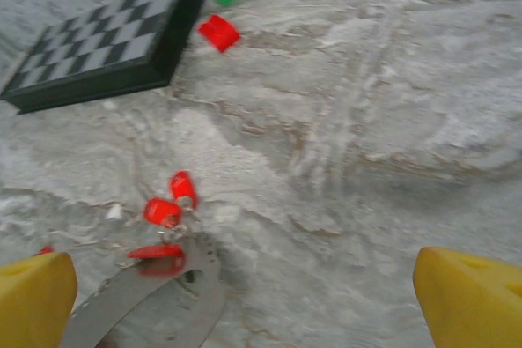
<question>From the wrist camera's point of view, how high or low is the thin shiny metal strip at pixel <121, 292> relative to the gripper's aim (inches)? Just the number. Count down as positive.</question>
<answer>+6</answer>
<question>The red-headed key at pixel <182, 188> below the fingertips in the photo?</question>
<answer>no</answer>
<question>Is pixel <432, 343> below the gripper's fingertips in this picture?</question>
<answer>yes</answer>
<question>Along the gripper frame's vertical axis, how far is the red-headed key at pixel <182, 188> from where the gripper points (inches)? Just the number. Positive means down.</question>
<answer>+4</answer>
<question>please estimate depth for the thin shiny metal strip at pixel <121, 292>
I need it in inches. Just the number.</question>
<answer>11</answer>
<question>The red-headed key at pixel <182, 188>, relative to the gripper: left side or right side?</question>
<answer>left</answer>
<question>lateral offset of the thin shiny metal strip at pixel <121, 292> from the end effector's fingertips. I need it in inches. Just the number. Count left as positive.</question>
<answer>+4</answer>
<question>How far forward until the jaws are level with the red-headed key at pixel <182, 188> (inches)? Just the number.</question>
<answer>8</answer>
